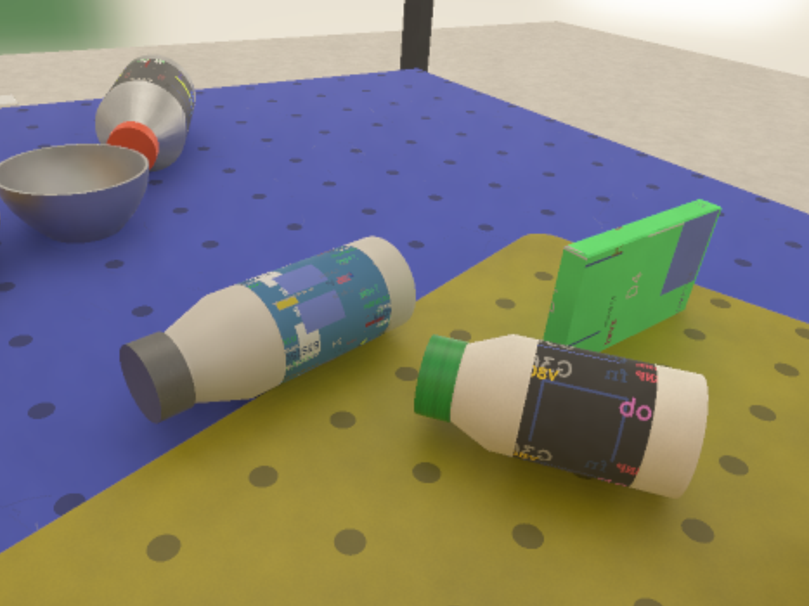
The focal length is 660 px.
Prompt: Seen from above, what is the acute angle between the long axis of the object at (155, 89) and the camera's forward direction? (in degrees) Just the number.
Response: 14

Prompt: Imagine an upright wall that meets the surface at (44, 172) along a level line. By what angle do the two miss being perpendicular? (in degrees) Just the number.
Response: 69

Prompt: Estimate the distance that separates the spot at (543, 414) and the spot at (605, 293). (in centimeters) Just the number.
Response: 8.6

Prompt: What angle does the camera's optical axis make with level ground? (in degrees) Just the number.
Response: 31

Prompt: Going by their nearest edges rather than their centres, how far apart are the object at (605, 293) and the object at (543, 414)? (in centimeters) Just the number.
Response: 2.8

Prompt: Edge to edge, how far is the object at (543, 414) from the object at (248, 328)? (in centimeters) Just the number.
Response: 3.1

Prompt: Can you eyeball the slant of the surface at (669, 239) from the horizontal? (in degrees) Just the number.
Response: 90

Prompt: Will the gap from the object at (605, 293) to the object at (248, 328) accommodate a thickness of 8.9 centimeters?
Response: No.

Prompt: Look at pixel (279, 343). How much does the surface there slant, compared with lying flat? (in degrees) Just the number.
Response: 68

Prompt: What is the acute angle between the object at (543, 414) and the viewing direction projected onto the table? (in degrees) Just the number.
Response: 76

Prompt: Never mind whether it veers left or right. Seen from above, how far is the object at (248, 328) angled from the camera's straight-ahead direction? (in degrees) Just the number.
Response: 42

